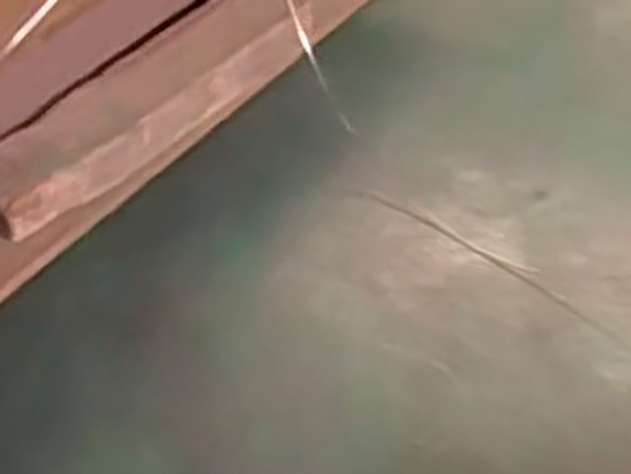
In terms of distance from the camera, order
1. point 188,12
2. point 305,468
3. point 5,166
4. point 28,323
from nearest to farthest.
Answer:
1. point 305,468
2. point 28,323
3. point 5,166
4. point 188,12

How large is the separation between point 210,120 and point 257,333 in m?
0.231

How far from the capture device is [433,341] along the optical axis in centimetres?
88.2

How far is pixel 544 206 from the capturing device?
0.965 meters

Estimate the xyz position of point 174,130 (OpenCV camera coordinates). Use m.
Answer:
(-0.121, -0.091, 1.023)

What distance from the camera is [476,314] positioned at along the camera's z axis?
0.895 m

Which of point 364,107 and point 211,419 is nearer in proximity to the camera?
point 211,419

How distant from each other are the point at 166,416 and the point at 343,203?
0.789 ft

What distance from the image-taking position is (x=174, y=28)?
1.092 m

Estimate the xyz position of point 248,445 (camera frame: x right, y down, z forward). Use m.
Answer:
(-0.046, 0.143, 0.819)

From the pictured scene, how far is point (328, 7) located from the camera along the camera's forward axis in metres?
1.172

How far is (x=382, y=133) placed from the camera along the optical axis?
3.310 ft

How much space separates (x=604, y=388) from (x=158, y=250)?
355 millimetres

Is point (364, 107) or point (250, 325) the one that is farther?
point (364, 107)

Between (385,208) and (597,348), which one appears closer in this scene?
(597,348)

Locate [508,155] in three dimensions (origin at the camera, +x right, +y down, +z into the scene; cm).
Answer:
(15.9, -6.8, 99.4)

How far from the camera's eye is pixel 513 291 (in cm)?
91.0

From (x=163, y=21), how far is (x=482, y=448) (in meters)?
0.507

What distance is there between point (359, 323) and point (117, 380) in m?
0.184

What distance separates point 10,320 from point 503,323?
369mm

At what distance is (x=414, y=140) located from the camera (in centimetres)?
100.2

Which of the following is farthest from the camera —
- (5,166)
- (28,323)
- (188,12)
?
(188,12)

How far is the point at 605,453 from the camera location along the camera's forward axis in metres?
0.797
